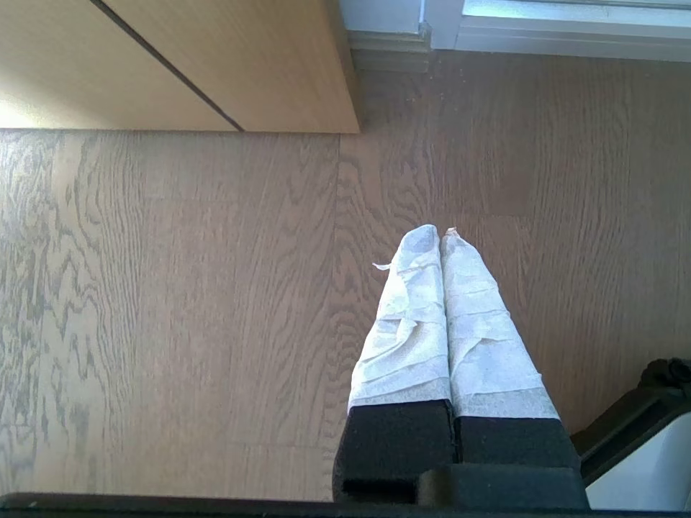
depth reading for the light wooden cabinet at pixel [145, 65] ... 45.1 cm
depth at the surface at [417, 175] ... 64.0 cm
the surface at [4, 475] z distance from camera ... 70.5 cm
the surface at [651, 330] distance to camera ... 59.9 cm
